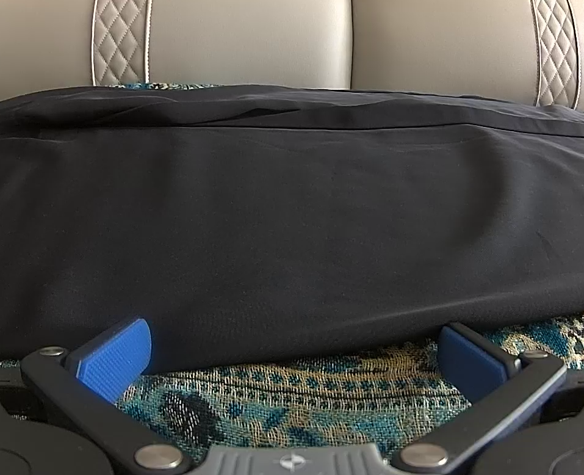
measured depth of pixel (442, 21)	0.598 m
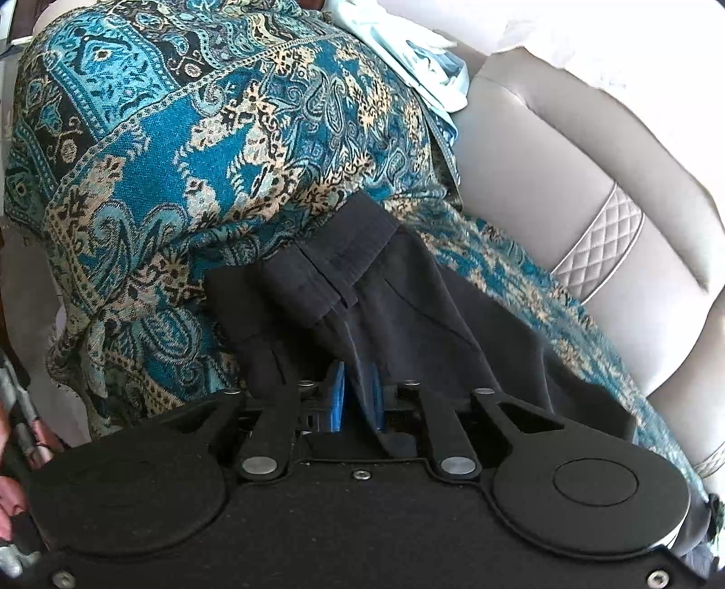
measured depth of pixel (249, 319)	0.184 m
